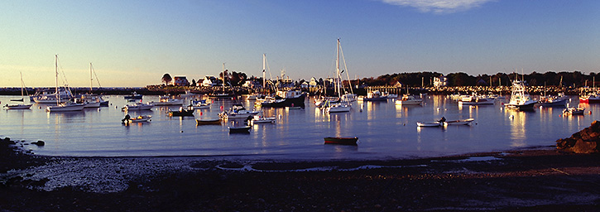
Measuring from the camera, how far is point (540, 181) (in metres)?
16.7

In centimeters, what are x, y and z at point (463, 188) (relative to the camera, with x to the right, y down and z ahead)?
(599, 301, 1575)

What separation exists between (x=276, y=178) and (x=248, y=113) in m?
34.8

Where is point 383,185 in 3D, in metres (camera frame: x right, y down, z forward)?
(3.16, 2.98, 16.27)

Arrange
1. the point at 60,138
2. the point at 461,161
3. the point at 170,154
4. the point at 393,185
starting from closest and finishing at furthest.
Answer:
the point at 393,185 < the point at 461,161 < the point at 170,154 < the point at 60,138

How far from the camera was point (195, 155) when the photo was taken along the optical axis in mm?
25391

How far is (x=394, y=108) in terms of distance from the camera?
78.5m

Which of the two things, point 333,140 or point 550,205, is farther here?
point 333,140

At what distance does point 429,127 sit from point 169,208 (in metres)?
31.0

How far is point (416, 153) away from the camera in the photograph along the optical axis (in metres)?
25.4

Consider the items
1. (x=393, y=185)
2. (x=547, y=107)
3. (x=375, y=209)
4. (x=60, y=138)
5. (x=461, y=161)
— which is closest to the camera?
(x=375, y=209)

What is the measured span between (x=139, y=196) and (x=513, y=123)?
41.0 meters

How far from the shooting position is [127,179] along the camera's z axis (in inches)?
711

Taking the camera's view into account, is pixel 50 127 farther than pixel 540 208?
Yes

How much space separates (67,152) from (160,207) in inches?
656

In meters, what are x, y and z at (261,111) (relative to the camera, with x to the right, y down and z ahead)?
(-6.16, 0.87, 69.69)

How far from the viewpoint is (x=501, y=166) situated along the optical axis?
20078mm

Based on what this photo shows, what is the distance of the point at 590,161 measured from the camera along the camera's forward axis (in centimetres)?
2095

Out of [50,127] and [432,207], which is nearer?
[432,207]

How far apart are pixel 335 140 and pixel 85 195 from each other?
17.1 meters

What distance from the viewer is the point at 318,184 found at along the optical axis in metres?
16.6

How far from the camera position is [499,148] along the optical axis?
27.2 meters

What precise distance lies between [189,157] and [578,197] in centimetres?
1847
